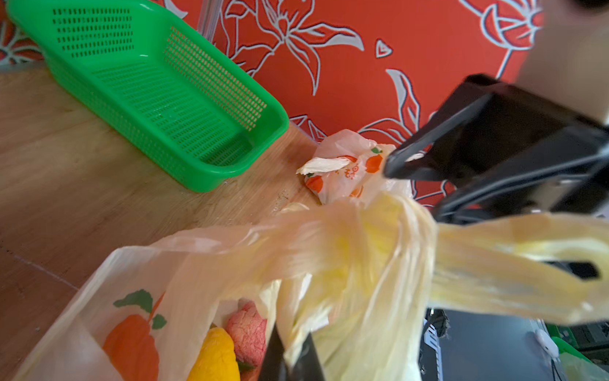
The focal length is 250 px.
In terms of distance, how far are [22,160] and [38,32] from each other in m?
0.154

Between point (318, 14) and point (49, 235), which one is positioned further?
point (318, 14)

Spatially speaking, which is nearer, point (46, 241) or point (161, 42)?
point (46, 241)

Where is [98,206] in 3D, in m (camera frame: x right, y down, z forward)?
(-0.267, 0.019, 0.302)

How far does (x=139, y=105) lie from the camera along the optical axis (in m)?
0.422

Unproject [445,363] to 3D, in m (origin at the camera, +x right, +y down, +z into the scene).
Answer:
(0.260, 0.301, 0.474)

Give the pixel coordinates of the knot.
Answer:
[392, 236]

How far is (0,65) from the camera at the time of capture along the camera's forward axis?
342mm

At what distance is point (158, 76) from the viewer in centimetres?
49.4

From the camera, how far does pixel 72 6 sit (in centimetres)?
35.3

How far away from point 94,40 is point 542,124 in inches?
23.62

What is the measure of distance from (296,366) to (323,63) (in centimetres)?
69.4

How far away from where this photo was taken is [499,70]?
551 millimetres

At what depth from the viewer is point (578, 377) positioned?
0.829 meters

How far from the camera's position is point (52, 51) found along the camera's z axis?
0.295 metres

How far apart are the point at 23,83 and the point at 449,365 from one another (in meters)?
0.833

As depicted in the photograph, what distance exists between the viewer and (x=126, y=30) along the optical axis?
0.447 m

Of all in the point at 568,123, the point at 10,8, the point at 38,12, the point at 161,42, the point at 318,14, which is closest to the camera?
the point at 568,123

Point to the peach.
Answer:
(248, 333)
